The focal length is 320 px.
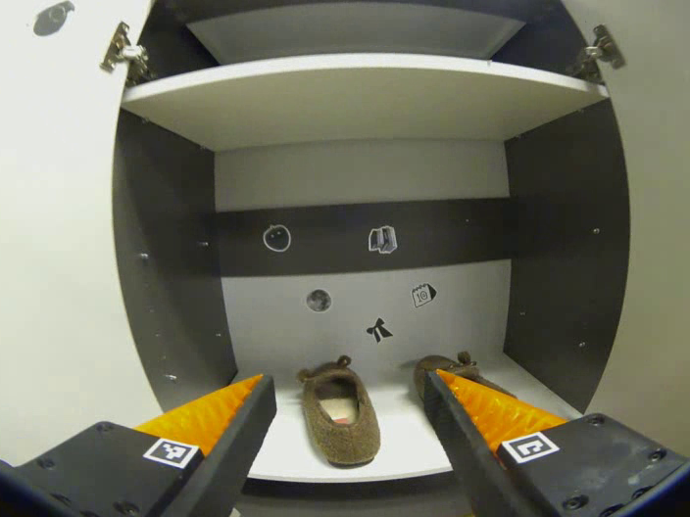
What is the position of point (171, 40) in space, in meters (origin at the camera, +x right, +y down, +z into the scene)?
(-0.215, -0.293, 0.245)

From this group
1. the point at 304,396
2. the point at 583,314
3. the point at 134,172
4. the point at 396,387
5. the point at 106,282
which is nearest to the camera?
the point at 106,282

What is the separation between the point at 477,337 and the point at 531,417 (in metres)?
0.468

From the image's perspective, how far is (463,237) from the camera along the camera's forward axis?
0.493m

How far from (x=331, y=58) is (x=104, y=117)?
206 mm

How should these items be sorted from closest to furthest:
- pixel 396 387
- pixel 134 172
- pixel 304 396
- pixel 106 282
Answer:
pixel 106 282, pixel 134 172, pixel 304 396, pixel 396 387

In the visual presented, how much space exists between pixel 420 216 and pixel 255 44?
42.0cm

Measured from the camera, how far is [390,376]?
502mm

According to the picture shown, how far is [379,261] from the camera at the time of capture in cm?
49.8

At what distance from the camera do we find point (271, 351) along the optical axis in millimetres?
520

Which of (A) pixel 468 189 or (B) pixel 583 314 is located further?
(A) pixel 468 189

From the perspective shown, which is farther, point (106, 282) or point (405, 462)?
point (405, 462)

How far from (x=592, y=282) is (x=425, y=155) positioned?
337 millimetres

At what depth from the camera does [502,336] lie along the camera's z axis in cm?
50.9

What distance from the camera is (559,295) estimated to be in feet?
1.160

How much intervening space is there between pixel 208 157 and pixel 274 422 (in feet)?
1.518

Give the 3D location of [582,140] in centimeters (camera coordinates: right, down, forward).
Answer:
(28.7, -15.1, 26.9)

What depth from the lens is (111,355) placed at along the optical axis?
191 mm

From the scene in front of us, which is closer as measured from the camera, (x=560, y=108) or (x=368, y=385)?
(x=560, y=108)

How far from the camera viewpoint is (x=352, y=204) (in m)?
0.480

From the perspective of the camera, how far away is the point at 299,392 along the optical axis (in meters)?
0.463

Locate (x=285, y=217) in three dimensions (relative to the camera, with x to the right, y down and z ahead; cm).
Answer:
(-9.4, -7.2, 48.3)

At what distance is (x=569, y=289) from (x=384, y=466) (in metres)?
0.331
